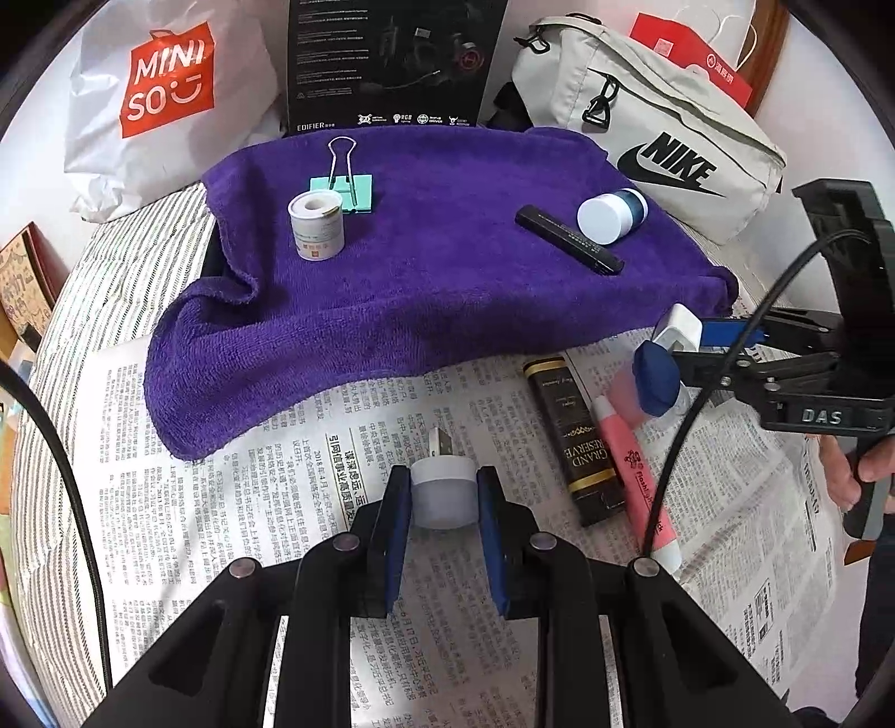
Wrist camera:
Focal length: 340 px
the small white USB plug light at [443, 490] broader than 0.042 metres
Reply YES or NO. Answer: NO
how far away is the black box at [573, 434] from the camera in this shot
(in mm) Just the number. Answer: 137
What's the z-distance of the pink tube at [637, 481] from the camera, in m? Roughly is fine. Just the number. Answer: 0.13
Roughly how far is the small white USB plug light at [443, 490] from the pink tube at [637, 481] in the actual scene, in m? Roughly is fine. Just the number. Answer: 0.09
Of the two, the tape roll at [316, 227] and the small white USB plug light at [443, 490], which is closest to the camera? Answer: small white USB plug light
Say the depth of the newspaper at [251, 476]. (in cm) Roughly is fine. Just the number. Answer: 12
